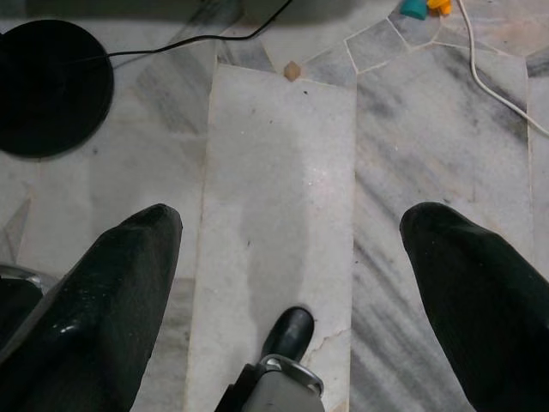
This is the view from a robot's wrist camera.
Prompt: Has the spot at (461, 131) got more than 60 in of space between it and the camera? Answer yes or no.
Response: no

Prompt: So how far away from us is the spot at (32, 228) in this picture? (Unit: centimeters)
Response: 68.3 cm

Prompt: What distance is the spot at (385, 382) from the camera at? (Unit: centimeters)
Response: 60.3 cm

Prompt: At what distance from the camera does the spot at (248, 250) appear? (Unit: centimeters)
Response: 64.5 cm

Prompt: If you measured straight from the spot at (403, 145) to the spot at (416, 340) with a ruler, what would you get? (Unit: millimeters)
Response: 352 mm

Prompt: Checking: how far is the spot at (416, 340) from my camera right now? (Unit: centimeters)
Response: 60.8 cm

